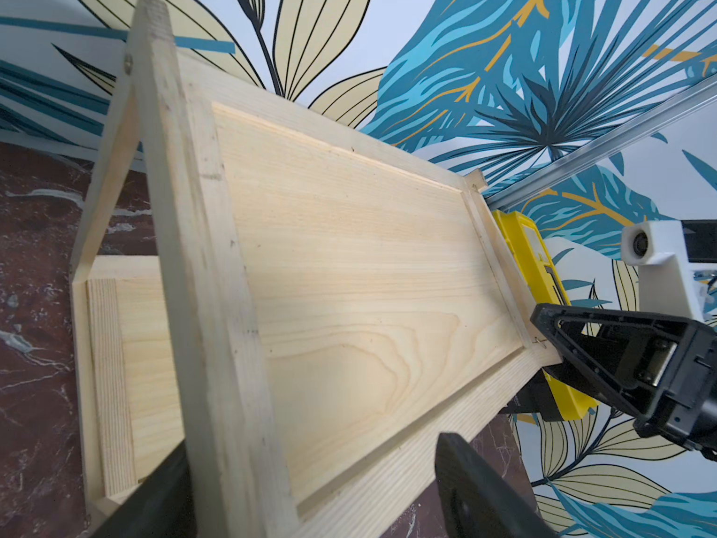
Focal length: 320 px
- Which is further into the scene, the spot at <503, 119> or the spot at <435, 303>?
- the spot at <503, 119>
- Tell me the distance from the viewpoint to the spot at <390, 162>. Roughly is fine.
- roughly 23cm
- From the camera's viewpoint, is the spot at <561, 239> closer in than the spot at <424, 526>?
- no
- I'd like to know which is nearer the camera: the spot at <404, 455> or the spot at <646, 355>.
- the spot at <404, 455>
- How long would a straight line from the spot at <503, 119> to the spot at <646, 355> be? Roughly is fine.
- roughly 39cm
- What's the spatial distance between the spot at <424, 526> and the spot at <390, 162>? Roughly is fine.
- roughly 44cm
